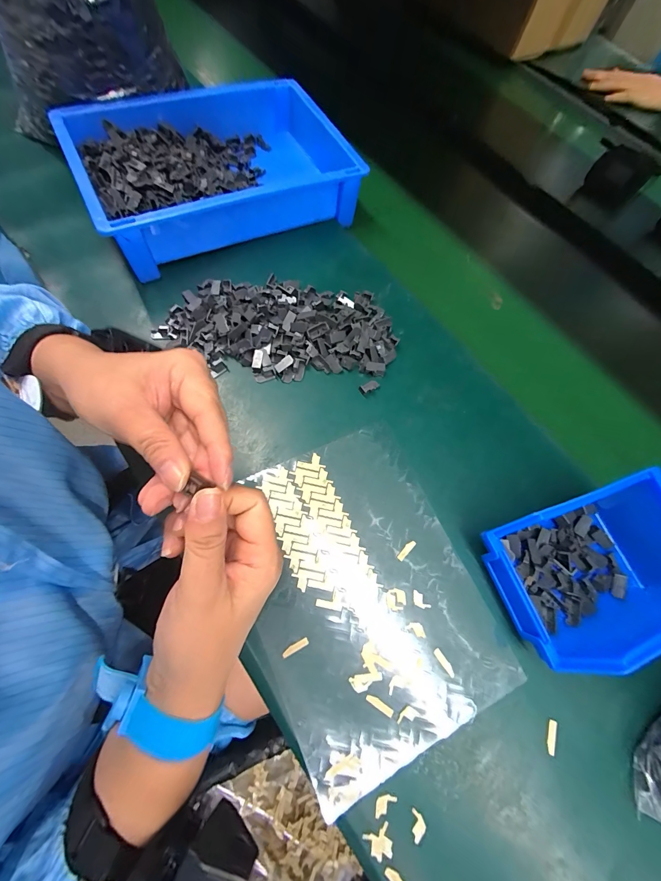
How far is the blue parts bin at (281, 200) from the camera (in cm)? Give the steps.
Endpoints: (82, 200), (339, 130)
Physical span ~ 33.2 cm
Span in the image = sqrt((339 - 82)**2 + (200 - 130)**2) = 266 px
Focal length ~ 340 px
Distance = focal length * physical span / span in the image = 340 * 33.2 / 266 = 42.4 cm
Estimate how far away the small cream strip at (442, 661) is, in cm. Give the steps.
Endpoints: (434, 649), (454, 677)
Physical span ~ 2.8 cm
Span in the image = sqrt((454 - 434)**2 + (677 - 649)**2) = 34 px
Distance = focal length * physical span / span in the image = 340 * 2.8 / 34 = 28.0 cm
